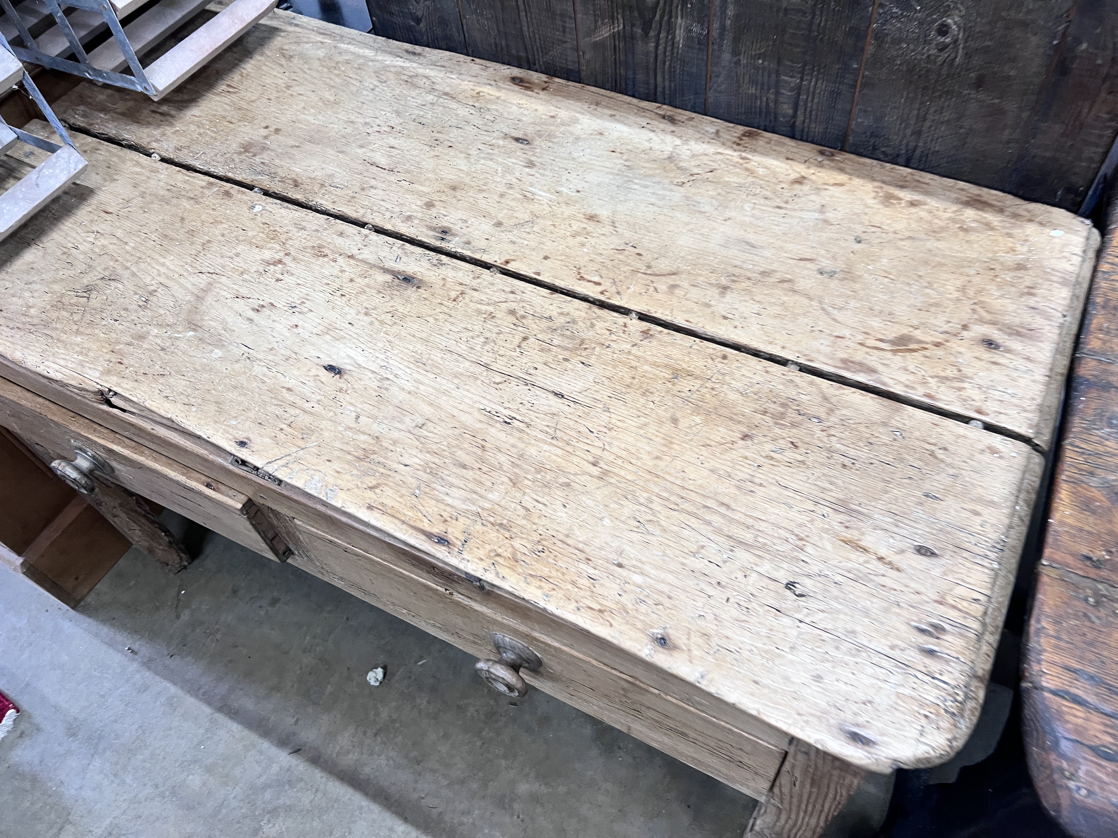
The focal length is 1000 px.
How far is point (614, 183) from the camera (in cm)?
104.5
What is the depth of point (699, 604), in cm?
78.4
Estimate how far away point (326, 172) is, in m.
1.096
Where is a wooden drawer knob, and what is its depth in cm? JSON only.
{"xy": [509, 666], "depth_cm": 96.4}
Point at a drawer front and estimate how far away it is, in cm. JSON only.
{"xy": [556, 667], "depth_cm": 94.5}
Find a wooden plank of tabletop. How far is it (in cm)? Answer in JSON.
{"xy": [643, 208], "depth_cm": 102.0}
